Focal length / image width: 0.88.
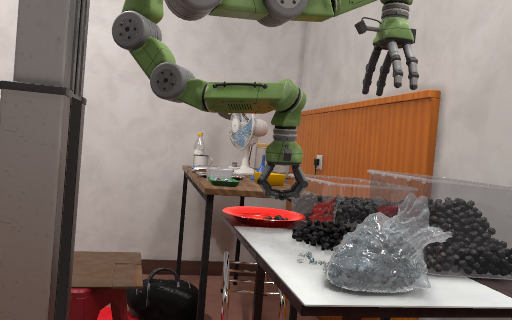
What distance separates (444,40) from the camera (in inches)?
64.46

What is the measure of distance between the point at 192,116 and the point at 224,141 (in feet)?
0.907

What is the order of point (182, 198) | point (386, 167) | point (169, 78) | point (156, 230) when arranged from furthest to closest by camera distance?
point (156, 230)
point (182, 198)
point (386, 167)
point (169, 78)

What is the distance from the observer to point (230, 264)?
124.94 inches

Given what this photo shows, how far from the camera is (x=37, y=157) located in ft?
2.791

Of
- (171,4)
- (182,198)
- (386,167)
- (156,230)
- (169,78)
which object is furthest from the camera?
(156,230)

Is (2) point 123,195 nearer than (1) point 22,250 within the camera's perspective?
No

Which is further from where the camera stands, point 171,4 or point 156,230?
point 156,230

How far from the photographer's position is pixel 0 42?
279.7 centimetres

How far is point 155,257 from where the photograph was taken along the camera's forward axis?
10.070ft

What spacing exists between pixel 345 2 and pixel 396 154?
1014 mm

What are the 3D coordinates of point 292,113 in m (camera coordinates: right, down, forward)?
(0.088, -0.112, 1.097)

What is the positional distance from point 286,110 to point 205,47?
2.121 metres

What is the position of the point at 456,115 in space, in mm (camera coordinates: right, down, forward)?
(680, -151, 1540)

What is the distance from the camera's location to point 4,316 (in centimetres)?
85.2

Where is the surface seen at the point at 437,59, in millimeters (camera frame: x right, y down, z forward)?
(668, -370, 1670)

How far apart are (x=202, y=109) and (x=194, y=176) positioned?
972 mm

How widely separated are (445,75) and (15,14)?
2540 millimetres

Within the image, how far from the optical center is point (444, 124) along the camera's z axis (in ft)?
5.250

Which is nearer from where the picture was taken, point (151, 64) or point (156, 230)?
point (151, 64)

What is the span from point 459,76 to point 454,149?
0.249 metres

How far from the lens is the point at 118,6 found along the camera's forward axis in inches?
115.63

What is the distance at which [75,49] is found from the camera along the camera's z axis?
0.931m
